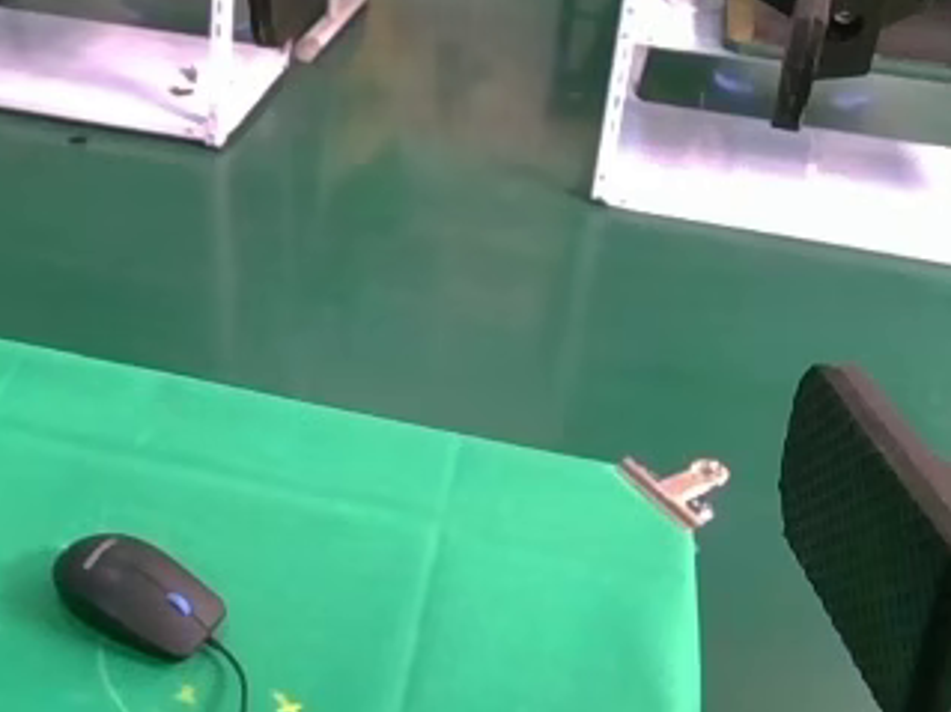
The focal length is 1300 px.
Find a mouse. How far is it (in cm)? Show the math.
Pixel: (129, 591)
Endpoints: (108, 632), (165, 556)
Size in pixels = √((165 - 108)² + (632 - 556)²) = 95 px
Real size ≈ 5.0 cm
Distance from the camera = focal length × real size / size in pixels = 1300 × 5.0 / 95 = 68.4 cm
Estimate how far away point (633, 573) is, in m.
0.761
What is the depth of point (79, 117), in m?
2.788
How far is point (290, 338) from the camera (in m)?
2.173
